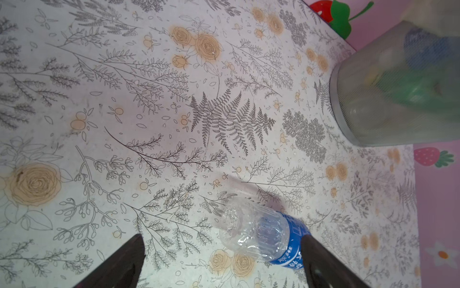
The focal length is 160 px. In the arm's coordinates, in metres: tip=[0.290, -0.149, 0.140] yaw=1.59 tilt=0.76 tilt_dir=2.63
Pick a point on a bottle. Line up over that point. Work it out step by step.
Bottle: pixel (261, 234)
Where the gripper would land: (181, 207)
Gap right in the image ≈ 0.084 m
Gap up in the image ≈ -0.029 m
Image right, in the arm's axes = (cos(yaw), sin(yaw)) = (cos(1.59), sin(1.59)) = (-0.019, 1.000)
Image up, in the arm's axes = (-sin(yaw), cos(yaw)) = (-1.000, -0.019)
Move = gap right * image right + gap up * image up = 0.084 * (-0.019, 1.000) + (-0.029) * (-1.000, -0.019) = (0.027, 0.085) m
Goal = tip + move = (0.290, -0.149) + (0.027, 0.085) = (0.317, -0.064) m
Distance to move = sqrt(0.027^2 + 0.085^2) = 0.089 m
Lined up before moving (within 0.02 m)? 0.089 >= 0.02, so no
